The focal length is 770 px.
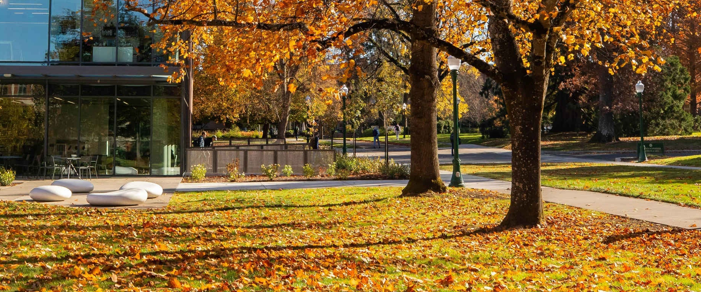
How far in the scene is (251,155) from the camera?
26.4 meters

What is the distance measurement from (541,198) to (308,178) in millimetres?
12951

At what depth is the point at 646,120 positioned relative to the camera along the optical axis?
5019 centimetres

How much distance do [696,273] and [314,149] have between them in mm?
19355

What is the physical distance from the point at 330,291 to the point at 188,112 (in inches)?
825

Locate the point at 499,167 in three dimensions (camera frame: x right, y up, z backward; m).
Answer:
(5.90, -0.84, -32.16)

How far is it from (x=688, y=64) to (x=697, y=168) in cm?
2749

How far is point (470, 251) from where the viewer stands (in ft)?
32.5

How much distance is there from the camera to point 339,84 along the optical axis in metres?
34.5

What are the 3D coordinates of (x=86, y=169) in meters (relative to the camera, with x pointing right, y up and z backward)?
(-8.83, -0.81, -25.07)

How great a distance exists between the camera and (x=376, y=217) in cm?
1391

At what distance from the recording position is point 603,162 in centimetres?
3442

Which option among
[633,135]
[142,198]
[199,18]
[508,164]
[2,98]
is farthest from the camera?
[633,135]

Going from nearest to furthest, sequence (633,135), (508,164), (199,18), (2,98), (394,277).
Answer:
(394,277)
(199,18)
(2,98)
(508,164)
(633,135)

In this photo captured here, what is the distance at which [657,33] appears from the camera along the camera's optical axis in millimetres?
15283

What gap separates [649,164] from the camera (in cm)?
3204

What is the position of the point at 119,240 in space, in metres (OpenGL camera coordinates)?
(-3.18, -1.30, -10.41)

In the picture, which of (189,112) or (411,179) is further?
(189,112)

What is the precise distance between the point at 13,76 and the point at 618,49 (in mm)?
18272

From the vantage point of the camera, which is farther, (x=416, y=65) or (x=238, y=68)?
(x=416, y=65)

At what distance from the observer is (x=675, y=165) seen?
1195 inches

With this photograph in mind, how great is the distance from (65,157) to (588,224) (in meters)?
18.1
